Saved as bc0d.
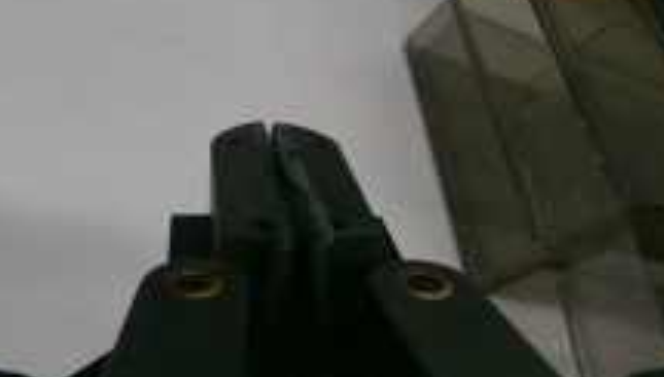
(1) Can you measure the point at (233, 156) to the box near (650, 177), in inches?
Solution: 7
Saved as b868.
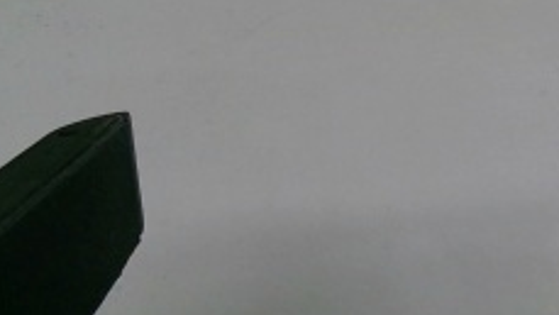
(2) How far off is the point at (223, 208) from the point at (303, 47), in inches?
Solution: 3
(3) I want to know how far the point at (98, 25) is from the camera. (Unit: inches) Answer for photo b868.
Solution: 10
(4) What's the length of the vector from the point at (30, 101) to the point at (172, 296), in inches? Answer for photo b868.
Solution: 4
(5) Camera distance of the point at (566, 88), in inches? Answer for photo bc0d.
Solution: 10
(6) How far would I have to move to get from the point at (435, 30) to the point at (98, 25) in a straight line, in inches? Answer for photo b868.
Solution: 6
